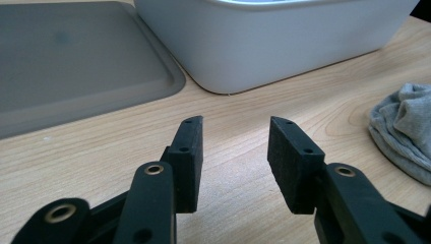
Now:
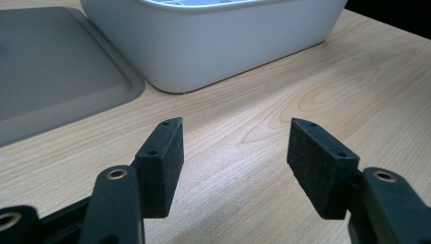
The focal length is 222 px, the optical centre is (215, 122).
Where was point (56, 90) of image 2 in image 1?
[102, 79]
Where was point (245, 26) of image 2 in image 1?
[298, 28]
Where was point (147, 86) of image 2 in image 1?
[188, 83]
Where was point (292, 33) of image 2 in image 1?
[347, 38]
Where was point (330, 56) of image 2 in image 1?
[389, 67]
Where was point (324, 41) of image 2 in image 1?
[381, 48]
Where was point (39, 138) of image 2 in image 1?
[82, 123]
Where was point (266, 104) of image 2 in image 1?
[311, 113]
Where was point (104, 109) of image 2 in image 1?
[144, 101]
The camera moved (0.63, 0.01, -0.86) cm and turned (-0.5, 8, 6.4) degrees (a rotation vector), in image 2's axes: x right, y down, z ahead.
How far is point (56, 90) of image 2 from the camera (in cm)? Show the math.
In image 1: (102, 79)
Lens distortion: small
With the camera's turn undone = (102, 79) rotated by (0.5, -8, -6.4) degrees = (55, 89)
Shift in x = 55 − 56 = -1 px, too small to triangulate
Estimated depth ≈ 18.2 cm
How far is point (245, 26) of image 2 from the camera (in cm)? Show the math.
In image 1: (298, 28)
Lens distortion: small
With the camera's turn undone = (298, 28) rotated by (0.5, -8, -6.4) degrees = (254, 23)
Shift in x = 254 − 245 = 9 px, too small to triangulate
Estimated depth ≈ 19.1 cm
